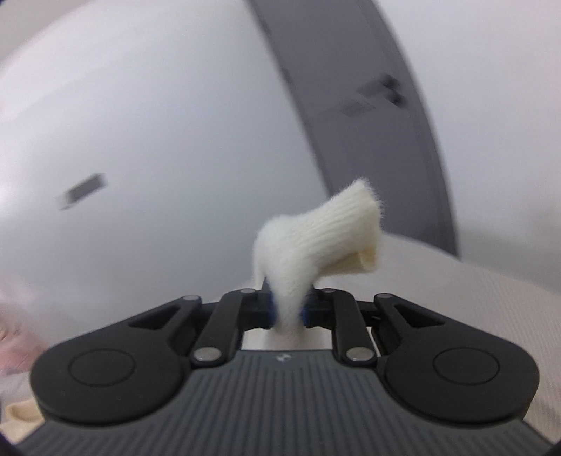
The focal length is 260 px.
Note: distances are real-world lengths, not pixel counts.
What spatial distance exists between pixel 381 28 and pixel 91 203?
1636 millimetres

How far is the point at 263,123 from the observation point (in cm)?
147.8

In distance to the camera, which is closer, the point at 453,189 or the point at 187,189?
the point at 453,189

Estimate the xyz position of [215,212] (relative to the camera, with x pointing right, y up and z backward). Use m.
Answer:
(-0.397, 0.047, -1.433)

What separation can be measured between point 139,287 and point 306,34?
165.2cm

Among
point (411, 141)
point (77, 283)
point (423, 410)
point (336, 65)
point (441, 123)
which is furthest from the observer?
point (77, 283)

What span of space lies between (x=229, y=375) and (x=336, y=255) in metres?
0.07

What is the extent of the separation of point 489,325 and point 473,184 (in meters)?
0.60

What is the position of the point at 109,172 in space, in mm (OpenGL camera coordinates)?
(-1004, 278, -1228)

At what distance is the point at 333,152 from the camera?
1.41 m

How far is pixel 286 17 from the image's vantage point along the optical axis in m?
1.15

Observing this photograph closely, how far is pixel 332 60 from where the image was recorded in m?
1.04

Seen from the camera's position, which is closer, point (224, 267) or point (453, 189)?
point (453, 189)

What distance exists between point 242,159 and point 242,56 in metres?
0.68

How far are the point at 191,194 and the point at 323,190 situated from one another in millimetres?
787

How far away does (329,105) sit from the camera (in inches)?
48.63

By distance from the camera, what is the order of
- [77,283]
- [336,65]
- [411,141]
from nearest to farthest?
[411,141]
[336,65]
[77,283]

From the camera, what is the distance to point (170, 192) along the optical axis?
135.0 cm

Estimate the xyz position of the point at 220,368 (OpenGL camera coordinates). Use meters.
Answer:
(-0.016, -0.035, -0.054)

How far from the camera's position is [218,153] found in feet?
4.64

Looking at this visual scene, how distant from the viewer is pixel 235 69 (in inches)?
55.02

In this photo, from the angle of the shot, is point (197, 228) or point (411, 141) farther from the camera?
point (197, 228)

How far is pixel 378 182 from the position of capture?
3.794ft
